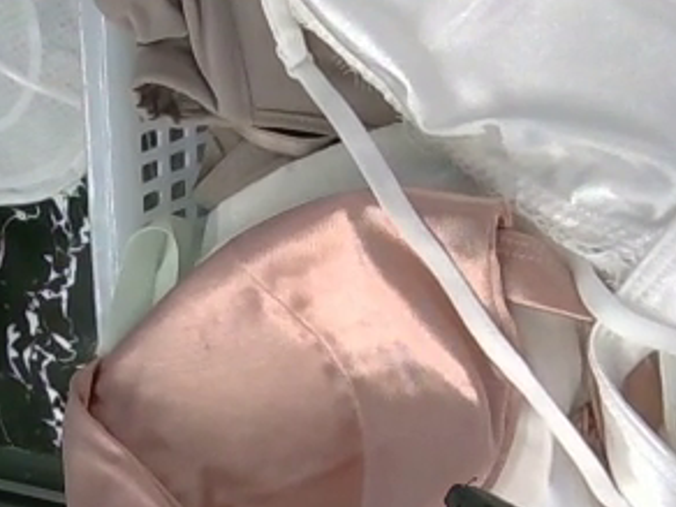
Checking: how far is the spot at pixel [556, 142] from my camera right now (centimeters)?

23.1 centimeters

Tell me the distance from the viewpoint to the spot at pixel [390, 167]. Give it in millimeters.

267 millimeters

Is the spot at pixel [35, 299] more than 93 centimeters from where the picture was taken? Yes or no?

No

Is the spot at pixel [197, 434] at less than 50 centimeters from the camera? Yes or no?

Yes

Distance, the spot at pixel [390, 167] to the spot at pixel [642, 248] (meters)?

0.076 meters

